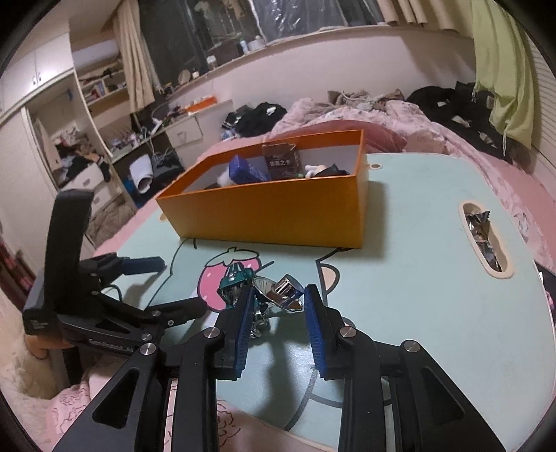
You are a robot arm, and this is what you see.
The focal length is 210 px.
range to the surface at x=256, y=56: 106.9 centimetres
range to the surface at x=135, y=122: 161.5 centimetres
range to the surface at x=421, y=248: 15.0 centimetres
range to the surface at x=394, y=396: 5.3 centimetres
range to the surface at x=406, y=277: 13.7 centimetres
